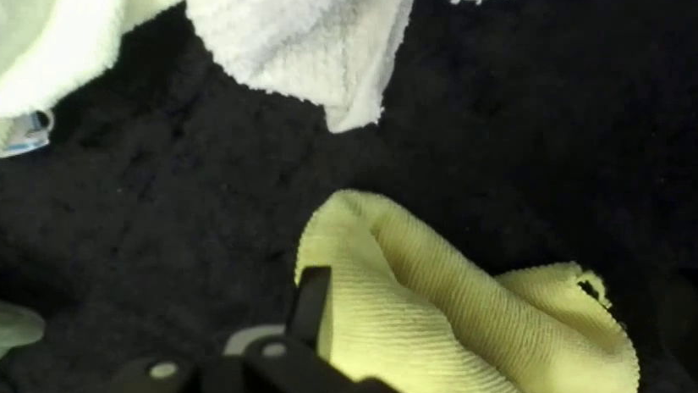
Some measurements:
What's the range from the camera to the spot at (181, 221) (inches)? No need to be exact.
Its depth is about 10 in.

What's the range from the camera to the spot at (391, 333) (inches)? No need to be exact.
Its depth is about 7 in.

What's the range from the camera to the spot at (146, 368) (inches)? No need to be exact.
Its depth is about 4 in.

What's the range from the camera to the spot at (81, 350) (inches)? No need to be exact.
Its depth is about 11 in.

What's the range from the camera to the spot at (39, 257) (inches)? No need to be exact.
Its depth is about 10 in.

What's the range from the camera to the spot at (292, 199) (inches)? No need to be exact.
Its depth is about 10 in.

